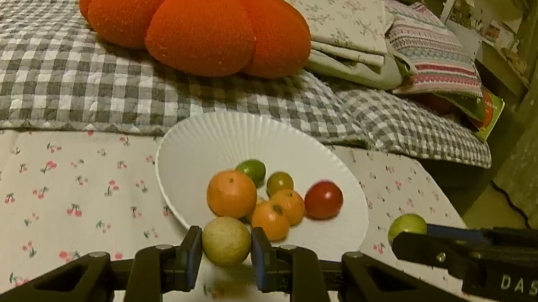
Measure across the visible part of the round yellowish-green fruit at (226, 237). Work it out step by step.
Real size: about 2.6 cm
Endpoints: (226, 216), (226, 267)
Apparent size = 267 - 216 = 51 px
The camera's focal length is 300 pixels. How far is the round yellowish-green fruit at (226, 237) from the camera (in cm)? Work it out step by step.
Depth = focal length * real size / apparent size = 300 * 2.6 / 51 = 15.3 cm
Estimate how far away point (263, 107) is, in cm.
38.6
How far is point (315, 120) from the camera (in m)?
0.408
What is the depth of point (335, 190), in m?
0.268
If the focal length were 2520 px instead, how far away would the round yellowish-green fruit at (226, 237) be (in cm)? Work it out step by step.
Depth = focal length * real size / apparent size = 2520 * 2.6 / 51 = 128.5 cm
